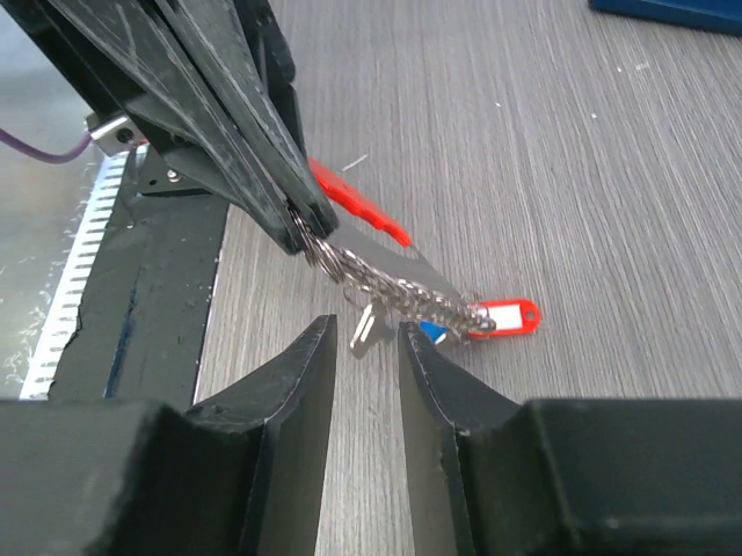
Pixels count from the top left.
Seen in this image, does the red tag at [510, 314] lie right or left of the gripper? Right
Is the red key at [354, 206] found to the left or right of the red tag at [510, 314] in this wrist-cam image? Left
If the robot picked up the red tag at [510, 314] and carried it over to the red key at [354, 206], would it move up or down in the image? Up
